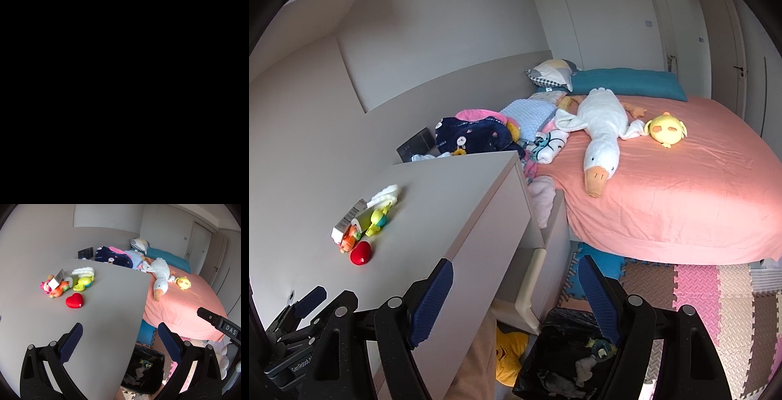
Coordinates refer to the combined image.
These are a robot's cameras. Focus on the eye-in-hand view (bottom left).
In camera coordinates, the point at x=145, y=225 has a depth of two hundred three centimetres.
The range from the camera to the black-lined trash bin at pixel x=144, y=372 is sixty-two centimetres.
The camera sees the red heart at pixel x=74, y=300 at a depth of twenty-one centimetres.
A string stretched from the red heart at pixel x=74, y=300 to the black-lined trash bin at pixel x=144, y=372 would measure eighty-three centimetres.
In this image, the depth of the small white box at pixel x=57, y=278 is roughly twenty-three centimetres.
